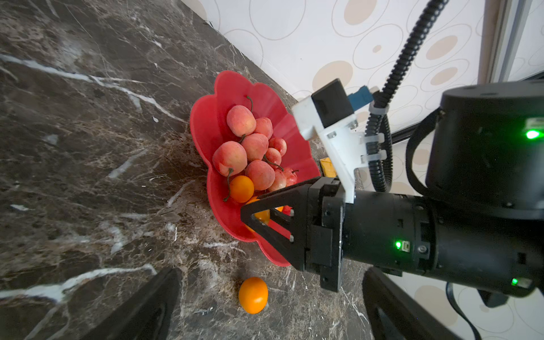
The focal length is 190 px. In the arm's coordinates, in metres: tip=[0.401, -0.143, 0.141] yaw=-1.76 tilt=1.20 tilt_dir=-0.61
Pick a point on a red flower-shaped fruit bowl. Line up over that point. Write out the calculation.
Red flower-shaped fruit bowl: pixel (232, 85)
Spot straight below the gripper: (164, 284)
Gap right in the picture ≈ 0.009 m
Gap up in the picture ≈ 0.225 m
Picture right, in the arm's axes = (cos(yaw), sin(yaw)) = (cos(-1.76), sin(-1.76)) = (-0.188, -0.982)
Picture up, in the arm's axes = (-sin(yaw), cos(yaw)) = (0.982, -0.188)
Move = gap right × picture right + gap up × picture up = 0.009 × (-0.188, -0.982) + 0.225 × (0.982, -0.188) = (0.219, -0.051) m
Target = tip + move = (0.401, -0.143) + (0.219, -0.051) = (0.620, -0.194) m
Length of the move = √(0.219² + (-0.051)²) = 0.225 m
Lined up before the move (within 0.02 m)? 0.225 ≥ 0.02, so no
